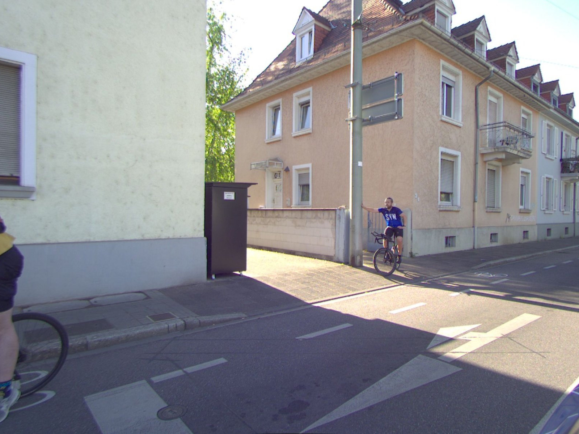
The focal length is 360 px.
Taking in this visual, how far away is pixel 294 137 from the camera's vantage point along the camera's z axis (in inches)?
663

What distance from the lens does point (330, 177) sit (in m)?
15.1

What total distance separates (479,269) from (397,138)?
498cm

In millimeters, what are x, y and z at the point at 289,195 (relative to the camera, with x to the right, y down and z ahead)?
(-9, -988, 17185)

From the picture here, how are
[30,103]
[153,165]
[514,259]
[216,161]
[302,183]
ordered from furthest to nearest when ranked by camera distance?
[216,161], [302,183], [514,259], [153,165], [30,103]

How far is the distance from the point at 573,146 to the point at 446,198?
57.3 ft

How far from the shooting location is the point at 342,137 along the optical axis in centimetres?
1453

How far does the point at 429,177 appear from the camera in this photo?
498 inches

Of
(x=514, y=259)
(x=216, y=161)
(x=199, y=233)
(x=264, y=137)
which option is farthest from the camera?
(x=216, y=161)

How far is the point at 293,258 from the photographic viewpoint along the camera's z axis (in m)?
10.3

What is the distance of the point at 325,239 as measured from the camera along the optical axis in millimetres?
10471

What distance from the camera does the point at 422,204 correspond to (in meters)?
12.4

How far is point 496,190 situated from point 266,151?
11.3 metres

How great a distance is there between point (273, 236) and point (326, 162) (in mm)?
4529

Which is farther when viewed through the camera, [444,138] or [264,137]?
[264,137]

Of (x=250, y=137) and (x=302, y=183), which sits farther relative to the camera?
(x=250, y=137)

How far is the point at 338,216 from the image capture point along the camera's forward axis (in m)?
10.0

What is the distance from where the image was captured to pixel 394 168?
41.4ft

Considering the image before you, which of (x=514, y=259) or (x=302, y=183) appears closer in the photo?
(x=514, y=259)

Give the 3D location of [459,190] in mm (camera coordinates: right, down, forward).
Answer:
(6754, -1039, 14197)

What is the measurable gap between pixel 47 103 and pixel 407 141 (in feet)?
33.7

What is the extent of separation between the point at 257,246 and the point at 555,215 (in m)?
20.0

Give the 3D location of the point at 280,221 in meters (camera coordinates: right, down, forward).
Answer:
(-0.28, 0.16, 12.10)
